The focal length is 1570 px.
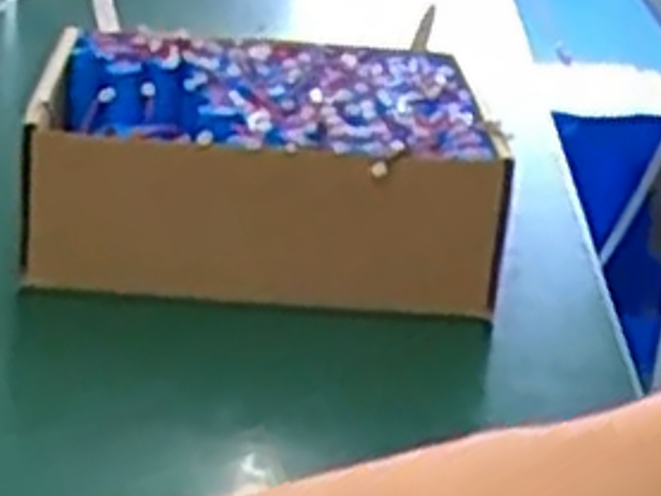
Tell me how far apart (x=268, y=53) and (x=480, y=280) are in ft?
0.574

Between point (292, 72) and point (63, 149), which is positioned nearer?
point (63, 149)

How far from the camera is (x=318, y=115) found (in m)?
0.680

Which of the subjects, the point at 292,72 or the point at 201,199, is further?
the point at 292,72

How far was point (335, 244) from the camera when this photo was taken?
25.37 inches

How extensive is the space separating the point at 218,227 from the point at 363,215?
0.062 m

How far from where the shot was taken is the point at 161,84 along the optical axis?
0.732 meters

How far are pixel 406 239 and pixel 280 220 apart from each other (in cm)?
5.6

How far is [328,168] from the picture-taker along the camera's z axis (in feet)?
2.105

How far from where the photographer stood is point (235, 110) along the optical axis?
70.0 centimetres

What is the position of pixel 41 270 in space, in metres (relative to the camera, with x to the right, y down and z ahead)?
(-0.116, 0.009, 0.626)

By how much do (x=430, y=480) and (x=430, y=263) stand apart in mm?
367

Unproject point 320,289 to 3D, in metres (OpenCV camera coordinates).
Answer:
(-0.004, 0.017, 0.653)

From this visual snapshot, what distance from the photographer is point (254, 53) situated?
770mm

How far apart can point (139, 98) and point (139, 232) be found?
0.376ft

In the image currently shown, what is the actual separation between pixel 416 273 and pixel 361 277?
2.4cm

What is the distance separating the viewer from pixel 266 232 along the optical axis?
63.3 centimetres

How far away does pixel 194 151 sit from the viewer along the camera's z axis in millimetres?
635

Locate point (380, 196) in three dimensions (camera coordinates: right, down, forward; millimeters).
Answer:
(20, -21, 644)

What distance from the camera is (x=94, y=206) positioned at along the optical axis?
24.08 inches

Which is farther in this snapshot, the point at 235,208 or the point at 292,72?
the point at 292,72
